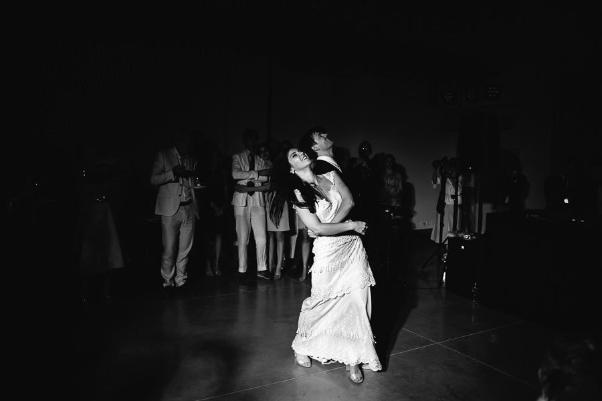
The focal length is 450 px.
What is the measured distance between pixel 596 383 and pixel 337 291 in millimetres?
1980

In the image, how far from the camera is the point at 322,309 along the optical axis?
3.10 m

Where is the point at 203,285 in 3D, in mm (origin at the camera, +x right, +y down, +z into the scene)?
(-1171, 1019, 5332)

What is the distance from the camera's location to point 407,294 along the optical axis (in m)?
5.14

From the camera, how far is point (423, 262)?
6.77m

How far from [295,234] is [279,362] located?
330 centimetres

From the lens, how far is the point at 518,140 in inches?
344

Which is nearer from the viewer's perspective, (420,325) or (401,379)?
(401,379)

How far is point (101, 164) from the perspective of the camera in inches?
181

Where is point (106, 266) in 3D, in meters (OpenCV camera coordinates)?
(-2.01, 0.68, 4.62)

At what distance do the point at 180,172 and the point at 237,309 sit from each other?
59.6 inches

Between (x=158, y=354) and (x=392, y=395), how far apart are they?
1749 millimetres

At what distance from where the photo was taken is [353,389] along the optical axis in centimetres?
290

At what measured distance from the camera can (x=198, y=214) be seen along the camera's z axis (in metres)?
4.96

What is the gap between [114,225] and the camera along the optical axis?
4.70 meters

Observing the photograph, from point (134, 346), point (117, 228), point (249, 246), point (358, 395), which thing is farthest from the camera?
point (249, 246)

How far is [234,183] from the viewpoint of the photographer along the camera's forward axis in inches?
248

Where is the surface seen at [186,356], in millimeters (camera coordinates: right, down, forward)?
(-867, 1180, 3371)

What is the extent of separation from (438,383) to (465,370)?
33cm

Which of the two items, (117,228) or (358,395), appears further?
(117,228)

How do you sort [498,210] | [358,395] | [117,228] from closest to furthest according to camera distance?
1. [358,395]
2. [117,228]
3. [498,210]

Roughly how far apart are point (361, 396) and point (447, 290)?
2.81m

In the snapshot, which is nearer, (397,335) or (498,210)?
(397,335)
